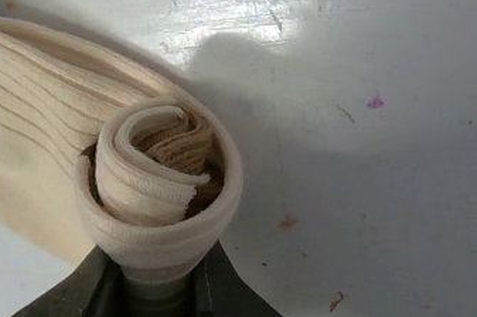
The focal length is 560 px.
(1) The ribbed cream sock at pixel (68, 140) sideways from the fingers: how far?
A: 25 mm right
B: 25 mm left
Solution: B: 25 mm left
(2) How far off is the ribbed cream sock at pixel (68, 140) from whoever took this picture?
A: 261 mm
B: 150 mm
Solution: B: 150 mm
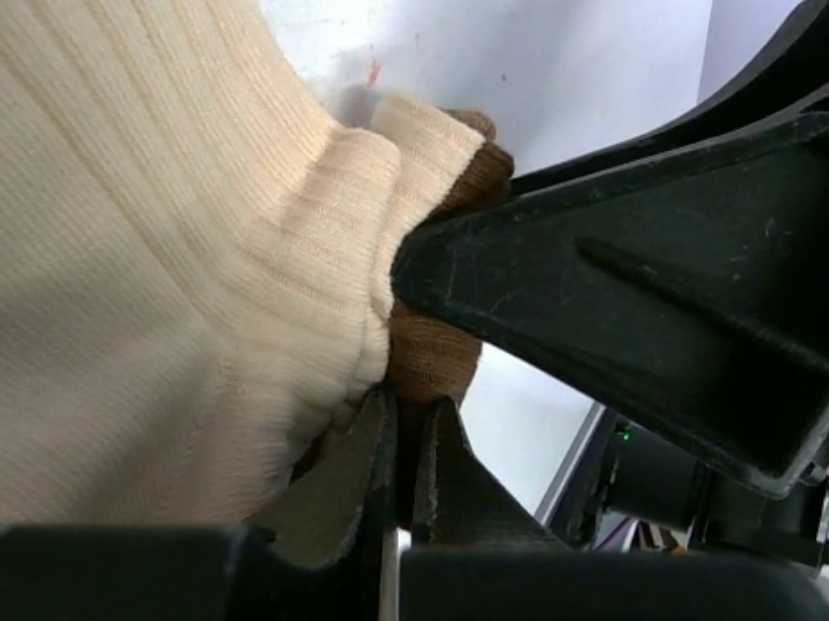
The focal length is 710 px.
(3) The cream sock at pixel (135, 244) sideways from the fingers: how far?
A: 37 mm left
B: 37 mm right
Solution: A: 37 mm left
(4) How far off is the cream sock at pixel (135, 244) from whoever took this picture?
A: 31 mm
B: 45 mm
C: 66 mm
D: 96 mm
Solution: D: 96 mm
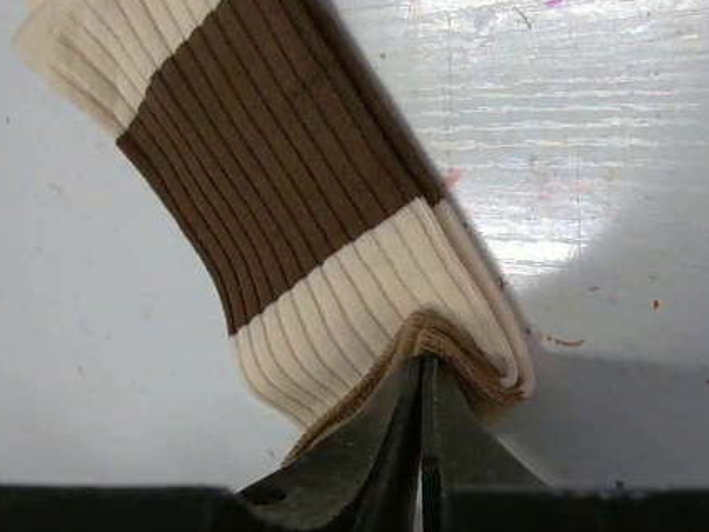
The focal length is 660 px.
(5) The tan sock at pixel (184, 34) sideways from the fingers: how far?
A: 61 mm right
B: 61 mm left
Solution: B: 61 mm left
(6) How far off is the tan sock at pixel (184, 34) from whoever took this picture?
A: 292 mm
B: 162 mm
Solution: B: 162 mm
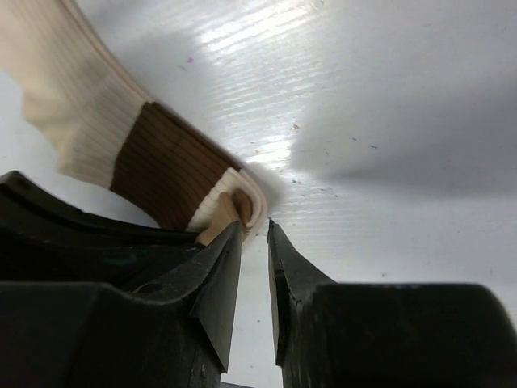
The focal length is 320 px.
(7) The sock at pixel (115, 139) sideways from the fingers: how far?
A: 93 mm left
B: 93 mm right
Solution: A: 93 mm left
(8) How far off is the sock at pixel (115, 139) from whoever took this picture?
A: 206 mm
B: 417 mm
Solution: A: 206 mm
